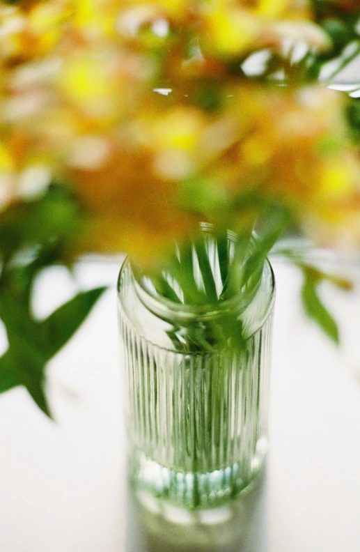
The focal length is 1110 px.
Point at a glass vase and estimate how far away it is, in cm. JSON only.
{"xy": [195, 392], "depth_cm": 62.2}
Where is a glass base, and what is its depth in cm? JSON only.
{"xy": [194, 484], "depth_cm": 68.1}
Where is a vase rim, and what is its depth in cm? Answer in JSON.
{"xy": [197, 309], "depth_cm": 56.5}
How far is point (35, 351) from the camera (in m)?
0.437
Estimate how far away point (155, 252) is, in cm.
36.3
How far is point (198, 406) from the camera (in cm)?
62.9
